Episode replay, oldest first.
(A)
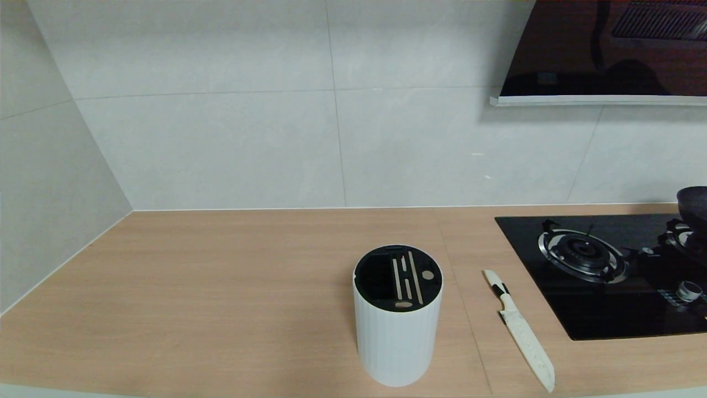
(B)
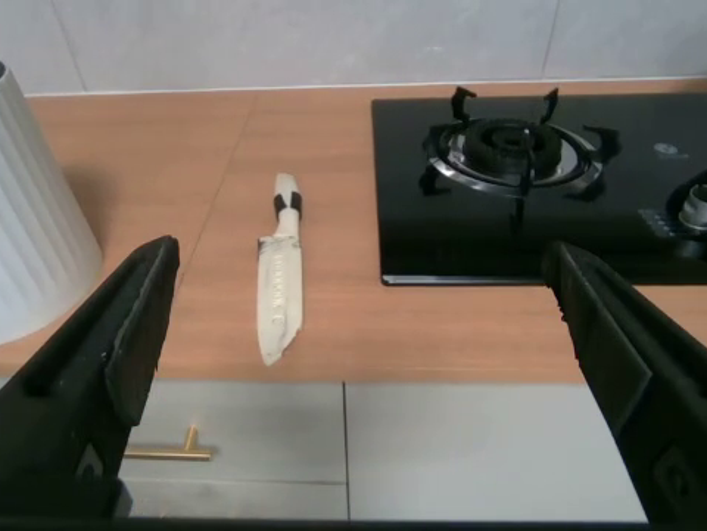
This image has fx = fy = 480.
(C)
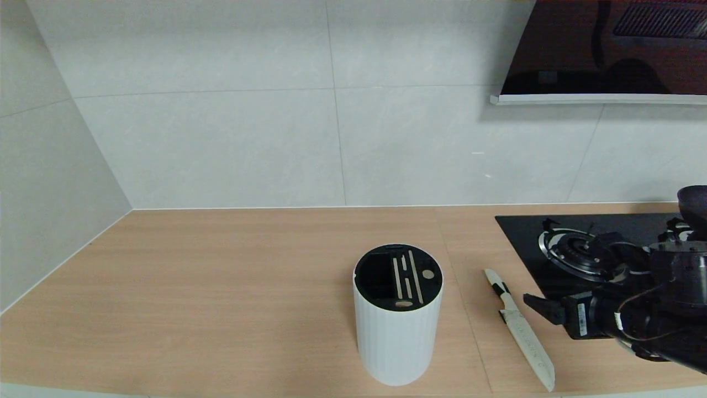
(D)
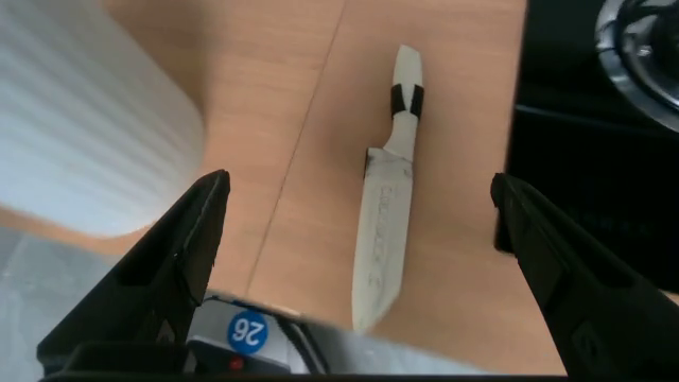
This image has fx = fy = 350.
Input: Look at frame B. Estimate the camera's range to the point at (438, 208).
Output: The depth is 49.5 centimetres.
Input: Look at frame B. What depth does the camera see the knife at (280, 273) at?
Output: The camera is 41.8 centimetres from the knife at (280, 273).
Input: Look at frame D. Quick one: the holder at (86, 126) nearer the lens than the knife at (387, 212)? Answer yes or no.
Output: Yes.
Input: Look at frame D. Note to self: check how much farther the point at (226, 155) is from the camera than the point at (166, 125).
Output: Looks like 4.3 centimetres.
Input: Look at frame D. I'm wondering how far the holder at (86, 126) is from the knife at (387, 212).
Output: 21.8 centimetres
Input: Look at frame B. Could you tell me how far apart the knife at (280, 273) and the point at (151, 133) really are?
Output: My estimate is 36.0 centimetres.
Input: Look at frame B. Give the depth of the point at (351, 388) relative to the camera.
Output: Roughly 35.9 centimetres.
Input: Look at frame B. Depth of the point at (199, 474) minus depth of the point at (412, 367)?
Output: I'd say 13.9 centimetres.
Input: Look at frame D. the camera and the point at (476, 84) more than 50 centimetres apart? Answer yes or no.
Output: No.
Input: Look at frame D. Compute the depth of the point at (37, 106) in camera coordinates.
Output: Approximately 18.2 centimetres.
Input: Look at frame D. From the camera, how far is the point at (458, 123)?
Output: Estimated at 31.6 centimetres.
